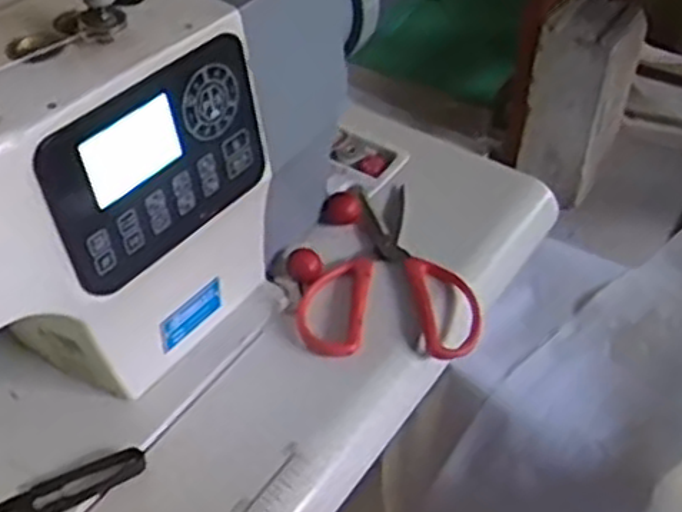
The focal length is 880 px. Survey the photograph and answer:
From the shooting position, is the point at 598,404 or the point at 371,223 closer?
the point at 371,223

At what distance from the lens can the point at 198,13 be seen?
20.10 inches

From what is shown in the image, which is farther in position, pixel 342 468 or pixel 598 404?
pixel 598 404

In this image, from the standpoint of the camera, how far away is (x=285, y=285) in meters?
0.671

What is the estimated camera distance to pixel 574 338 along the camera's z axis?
913 millimetres

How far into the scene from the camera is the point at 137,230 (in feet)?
1.666

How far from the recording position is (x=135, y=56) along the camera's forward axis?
0.492 m

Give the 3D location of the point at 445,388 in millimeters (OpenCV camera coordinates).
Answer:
(109, 138, 915)

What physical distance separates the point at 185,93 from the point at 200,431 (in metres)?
0.213

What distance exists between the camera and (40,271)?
1.550ft

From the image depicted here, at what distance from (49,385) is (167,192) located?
18.2 centimetres

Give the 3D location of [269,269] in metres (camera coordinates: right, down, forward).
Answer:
(-0.054, 0.011, 0.677)

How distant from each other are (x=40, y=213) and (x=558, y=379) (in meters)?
0.580

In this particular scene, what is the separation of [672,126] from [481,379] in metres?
1.273

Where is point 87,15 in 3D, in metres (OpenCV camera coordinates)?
(-0.135, -0.129, 0.483)

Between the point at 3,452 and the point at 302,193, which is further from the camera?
the point at 302,193

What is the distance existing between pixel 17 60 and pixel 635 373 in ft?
2.144

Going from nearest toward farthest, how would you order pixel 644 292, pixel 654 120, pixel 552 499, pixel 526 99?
1. pixel 552 499
2. pixel 644 292
3. pixel 526 99
4. pixel 654 120

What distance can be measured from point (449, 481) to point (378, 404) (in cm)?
37.4

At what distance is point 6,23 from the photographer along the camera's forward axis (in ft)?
1.682

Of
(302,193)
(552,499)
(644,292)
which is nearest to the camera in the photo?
(302,193)

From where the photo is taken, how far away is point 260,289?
66.8cm

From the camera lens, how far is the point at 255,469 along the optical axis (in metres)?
0.556
